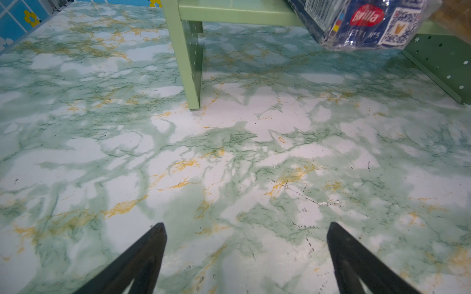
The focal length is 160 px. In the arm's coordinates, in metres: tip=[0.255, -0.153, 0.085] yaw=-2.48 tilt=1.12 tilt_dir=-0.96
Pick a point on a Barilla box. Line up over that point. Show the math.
Barilla box: pixel (347, 25)
Spot straight below the gripper: (235, 246)
Gap right in the picture ≈ 0.056 m
Gap up in the picture ≈ 0.096 m
Picture right, in the arm's axes = (cos(yaw), sin(yaw)) = (cos(-2.48), sin(-2.48)) = (-0.789, -0.614)
Picture up, in the arm's axes = (-sin(yaw), cos(yaw)) = (0.614, -0.789)
Move = gap right × picture right + gap up × picture up = 0.056 × (-0.789, -0.614) + 0.096 × (0.614, -0.789) = (0.015, -0.110) m
New position = tip + move = (0.255, -0.153) + (0.015, -0.110) = (0.270, -0.263) m
Length of the move = √(0.015² + (-0.110)²) = 0.111 m
Lined up before moving (within 0.02 m)? 0.111 ≥ 0.02, so no
